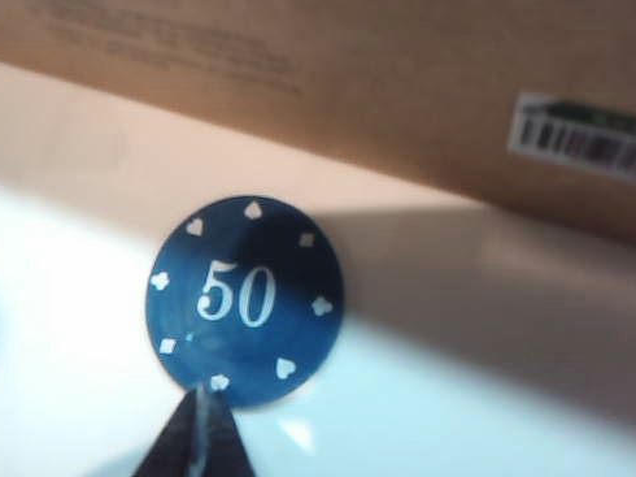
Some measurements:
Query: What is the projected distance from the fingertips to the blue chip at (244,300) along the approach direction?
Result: 1.9 cm.
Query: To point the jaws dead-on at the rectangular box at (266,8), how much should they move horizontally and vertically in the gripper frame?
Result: 0.9 cm to the right / 5.9 cm up.
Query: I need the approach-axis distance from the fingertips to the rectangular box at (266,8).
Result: 1.2 cm.
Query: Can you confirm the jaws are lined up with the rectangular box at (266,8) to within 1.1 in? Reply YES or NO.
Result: NO.
